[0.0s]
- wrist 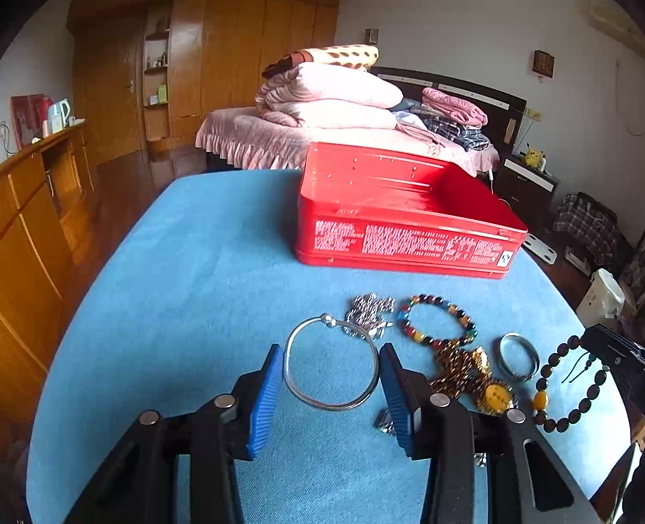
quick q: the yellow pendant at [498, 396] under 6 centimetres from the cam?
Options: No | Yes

No

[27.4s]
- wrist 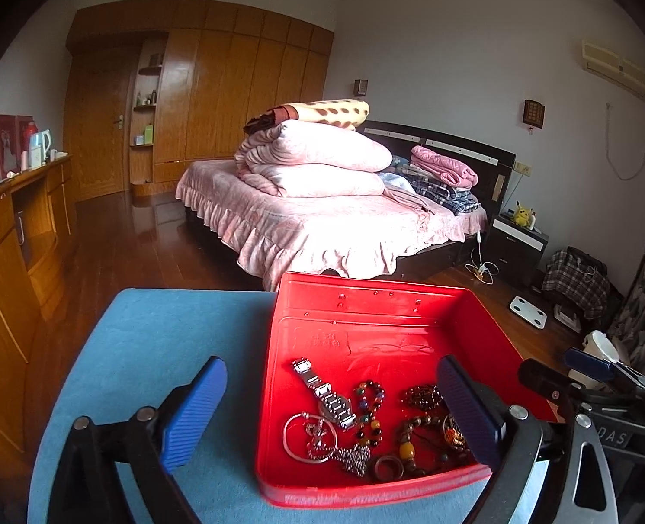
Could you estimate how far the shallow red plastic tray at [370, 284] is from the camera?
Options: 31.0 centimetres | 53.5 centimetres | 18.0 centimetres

31.0 centimetres

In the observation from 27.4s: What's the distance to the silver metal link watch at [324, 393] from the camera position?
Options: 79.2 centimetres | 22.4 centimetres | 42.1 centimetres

22.4 centimetres

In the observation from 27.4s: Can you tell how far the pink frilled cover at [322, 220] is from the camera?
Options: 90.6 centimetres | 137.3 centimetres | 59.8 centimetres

90.6 centimetres

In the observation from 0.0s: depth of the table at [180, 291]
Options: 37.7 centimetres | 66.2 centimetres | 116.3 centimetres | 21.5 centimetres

21.5 centimetres

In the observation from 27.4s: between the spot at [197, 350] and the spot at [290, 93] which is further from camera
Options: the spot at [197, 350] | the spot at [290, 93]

the spot at [290, 93]

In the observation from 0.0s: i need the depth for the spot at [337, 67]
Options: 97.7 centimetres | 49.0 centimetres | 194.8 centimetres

97.7 centimetres

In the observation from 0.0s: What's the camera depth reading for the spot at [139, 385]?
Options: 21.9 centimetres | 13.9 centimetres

13.9 centimetres

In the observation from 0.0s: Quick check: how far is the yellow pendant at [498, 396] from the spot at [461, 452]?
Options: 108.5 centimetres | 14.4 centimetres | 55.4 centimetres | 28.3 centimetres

14.4 centimetres

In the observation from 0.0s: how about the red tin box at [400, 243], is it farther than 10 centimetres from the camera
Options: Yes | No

Yes

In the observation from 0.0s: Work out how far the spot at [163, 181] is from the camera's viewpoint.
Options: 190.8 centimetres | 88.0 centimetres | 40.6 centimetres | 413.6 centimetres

190.8 centimetres

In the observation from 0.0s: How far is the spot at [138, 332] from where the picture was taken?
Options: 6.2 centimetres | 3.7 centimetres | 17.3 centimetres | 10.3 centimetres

17.3 centimetres

